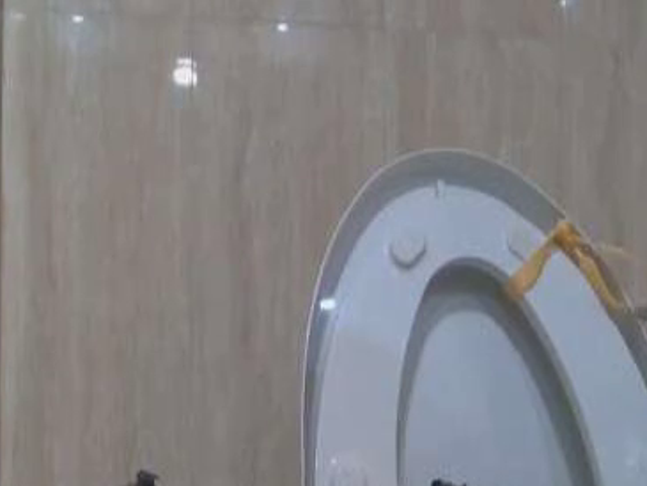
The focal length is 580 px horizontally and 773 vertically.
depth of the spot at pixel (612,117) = 1.005 meters
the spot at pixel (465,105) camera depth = 0.955 meters
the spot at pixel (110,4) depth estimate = 0.867 meters
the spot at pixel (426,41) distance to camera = 0.952 meters
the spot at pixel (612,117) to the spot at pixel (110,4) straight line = 0.816 meters
